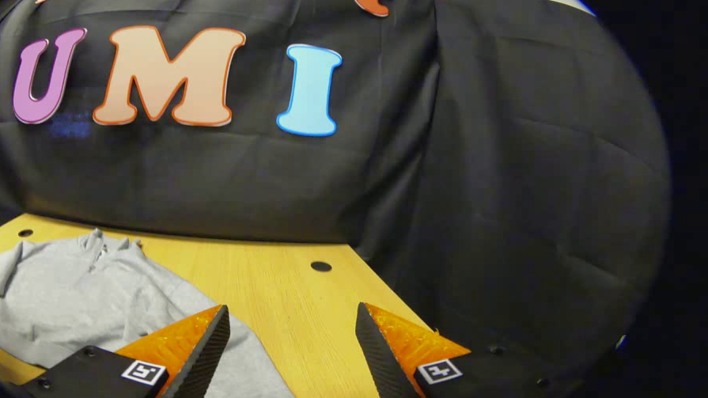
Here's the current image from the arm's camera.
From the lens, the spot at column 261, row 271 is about 52.3 centimeters away.
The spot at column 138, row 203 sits 48.9 centimeters from the camera.
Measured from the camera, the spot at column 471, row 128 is 73.5 centimeters away.
